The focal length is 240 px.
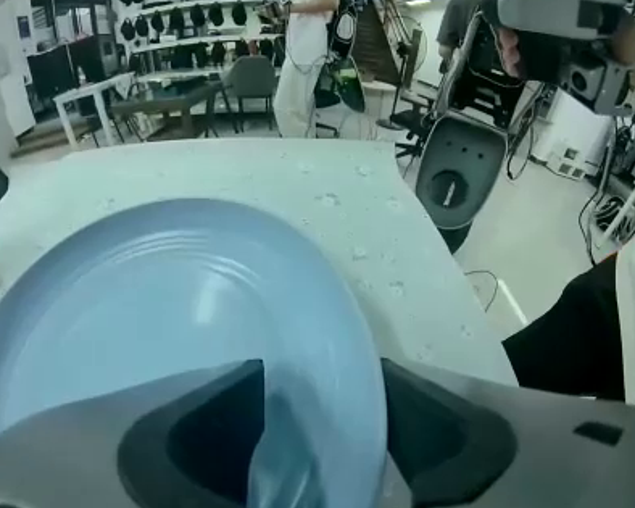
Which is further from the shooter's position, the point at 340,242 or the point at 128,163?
the point at 128,163

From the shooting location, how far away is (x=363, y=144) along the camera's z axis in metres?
0.380

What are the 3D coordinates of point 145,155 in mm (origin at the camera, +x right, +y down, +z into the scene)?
(-273, -153, 322)

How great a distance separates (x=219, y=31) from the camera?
2033mm

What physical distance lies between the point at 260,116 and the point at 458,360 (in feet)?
10.884

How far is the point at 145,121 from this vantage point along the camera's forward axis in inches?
87.30

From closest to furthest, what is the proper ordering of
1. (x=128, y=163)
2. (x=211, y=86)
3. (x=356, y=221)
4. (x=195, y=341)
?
(x=195, y=341), (x=356, y=221), (x=128, y=163), (x=211, y=86)

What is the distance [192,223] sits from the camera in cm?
15.1

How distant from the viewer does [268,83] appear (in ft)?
6.980

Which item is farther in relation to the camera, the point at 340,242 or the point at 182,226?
the point at 340,242

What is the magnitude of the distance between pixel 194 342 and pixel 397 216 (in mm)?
221

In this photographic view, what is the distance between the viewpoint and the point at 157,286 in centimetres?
14.1

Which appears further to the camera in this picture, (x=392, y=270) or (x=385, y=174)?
(x=385, y=174)

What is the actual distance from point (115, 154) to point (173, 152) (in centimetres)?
12.2

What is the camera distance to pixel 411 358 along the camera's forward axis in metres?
0.151

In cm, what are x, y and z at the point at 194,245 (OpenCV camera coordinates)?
(-8.1, -0.5, 15.1)

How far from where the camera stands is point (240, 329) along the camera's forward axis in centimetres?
13.2

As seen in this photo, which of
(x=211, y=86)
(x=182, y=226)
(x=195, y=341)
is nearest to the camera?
(x=195, y=341)

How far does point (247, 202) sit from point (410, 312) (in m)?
0.192

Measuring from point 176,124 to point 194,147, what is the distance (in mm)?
1873

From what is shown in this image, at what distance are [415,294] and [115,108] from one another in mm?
1994

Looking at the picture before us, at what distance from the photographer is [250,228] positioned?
149 millimetres

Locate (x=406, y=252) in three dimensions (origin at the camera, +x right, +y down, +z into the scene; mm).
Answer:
(83, -1, 219)
